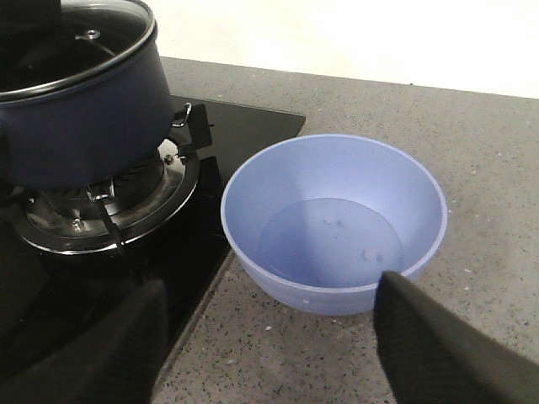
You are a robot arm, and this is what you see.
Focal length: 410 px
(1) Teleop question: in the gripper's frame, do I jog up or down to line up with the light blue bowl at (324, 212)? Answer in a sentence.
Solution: To aim directly at the light blue bowl at (324, 212), the end effector must shift, in its own frame, down.
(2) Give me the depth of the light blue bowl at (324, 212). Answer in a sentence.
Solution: Measured from the camera, the light blue bowl at (324, 212) is 34.1 centimetres away.
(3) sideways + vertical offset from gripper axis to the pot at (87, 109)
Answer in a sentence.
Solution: For the TCP to aim directly at the pot at (87, 109), the required in-plane correction is 12.2 centimetres left and 2.6 centimetres up.
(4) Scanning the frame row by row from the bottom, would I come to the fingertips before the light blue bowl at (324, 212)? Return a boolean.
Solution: True.
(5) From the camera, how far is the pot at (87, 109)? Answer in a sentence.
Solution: From the look of it, the pot at (87, 109) is 27.7 centimetres from the camera.
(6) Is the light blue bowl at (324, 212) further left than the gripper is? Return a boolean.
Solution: False
